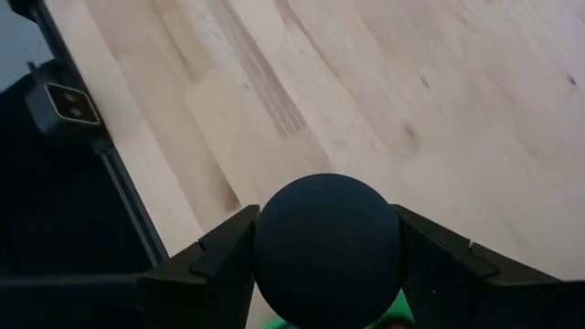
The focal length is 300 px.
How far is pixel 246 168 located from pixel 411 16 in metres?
0.211

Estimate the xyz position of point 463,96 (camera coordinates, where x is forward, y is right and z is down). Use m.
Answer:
(0.260, 0.150, -0.062)

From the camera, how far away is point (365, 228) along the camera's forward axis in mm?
83

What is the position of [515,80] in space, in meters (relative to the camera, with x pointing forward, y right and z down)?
(0.252, 0.191, -0.074)

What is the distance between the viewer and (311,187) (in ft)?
0.287

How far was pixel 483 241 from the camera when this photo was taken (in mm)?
250

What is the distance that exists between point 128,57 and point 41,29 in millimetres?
128

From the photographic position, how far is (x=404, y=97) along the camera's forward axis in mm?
269

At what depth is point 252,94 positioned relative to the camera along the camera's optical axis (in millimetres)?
297

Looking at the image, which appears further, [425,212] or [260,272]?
[425,212]

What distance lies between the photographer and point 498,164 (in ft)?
0.824

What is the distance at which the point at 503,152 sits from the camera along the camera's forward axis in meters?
0.251

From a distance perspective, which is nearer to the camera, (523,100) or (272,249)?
(272,249)

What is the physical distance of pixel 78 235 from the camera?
0.329 meters

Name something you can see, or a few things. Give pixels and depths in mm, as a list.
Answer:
- black round disc (326,239): 81 mm

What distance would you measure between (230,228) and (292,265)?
0.065ft

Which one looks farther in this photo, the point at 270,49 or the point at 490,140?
the point at 270,49

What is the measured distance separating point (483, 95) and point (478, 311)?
0.827ft
